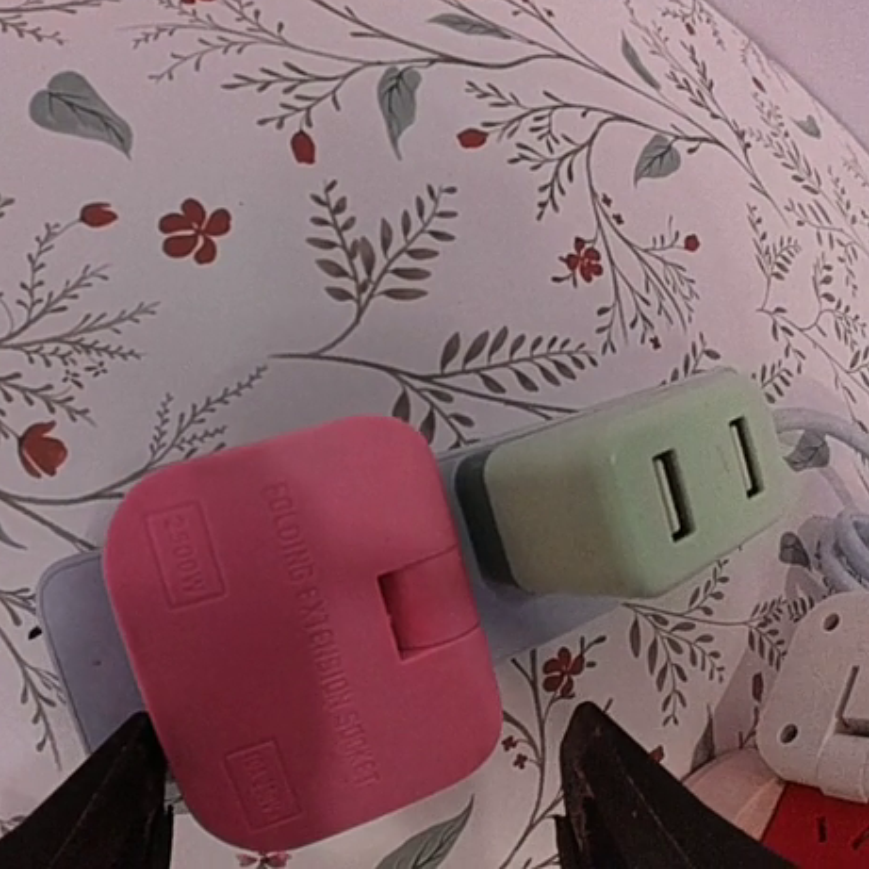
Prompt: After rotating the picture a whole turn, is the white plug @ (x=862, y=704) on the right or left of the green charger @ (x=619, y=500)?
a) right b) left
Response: a)

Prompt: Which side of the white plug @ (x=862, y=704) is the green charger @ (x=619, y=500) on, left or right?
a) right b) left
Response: b)

